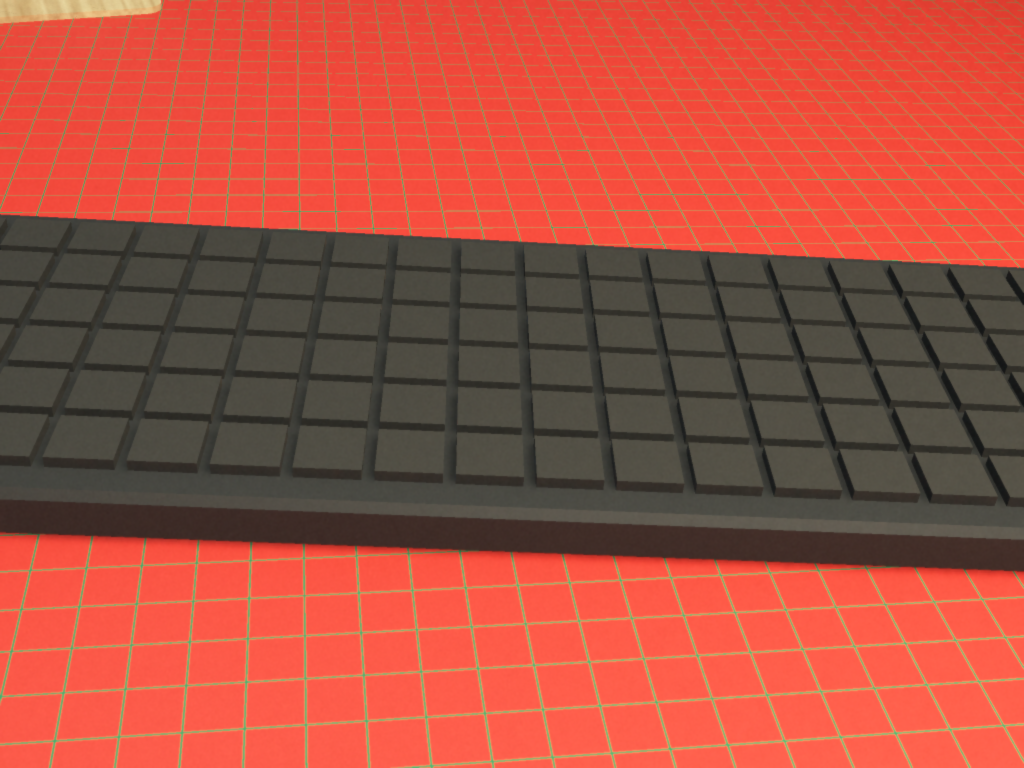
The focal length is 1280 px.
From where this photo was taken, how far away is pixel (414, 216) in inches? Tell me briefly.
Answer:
Along the camera's viewing axis, pixel (414, 216) is 17.1 inches out.
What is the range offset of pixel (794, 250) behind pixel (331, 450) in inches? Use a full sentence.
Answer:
The distance from the camera to pixel (794, 250) minus the distance to pixel (331, 450) comes out to 5.2 inches.
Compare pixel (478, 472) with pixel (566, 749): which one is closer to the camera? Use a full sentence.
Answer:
Comparing how far pixel (478, 472) and pixel (566, 749) are from the camera, the nearer is pixel (566, 749).
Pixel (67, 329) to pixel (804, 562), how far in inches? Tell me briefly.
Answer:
Straight-line distance, pixel (67, 329) to pixel (804, 562): 7.8 inches.
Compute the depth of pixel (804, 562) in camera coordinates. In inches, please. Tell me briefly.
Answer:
The camera is separated from pixel (804, 562) by 12.0 inches.
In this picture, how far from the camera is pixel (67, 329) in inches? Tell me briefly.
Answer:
The range from the camera to pixel (67, 329) is 13.2 inches.
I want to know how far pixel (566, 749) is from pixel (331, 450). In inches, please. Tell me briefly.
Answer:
Going straight from pixel (566, 749) to pixel (331, 450) covers 3.6 inches.
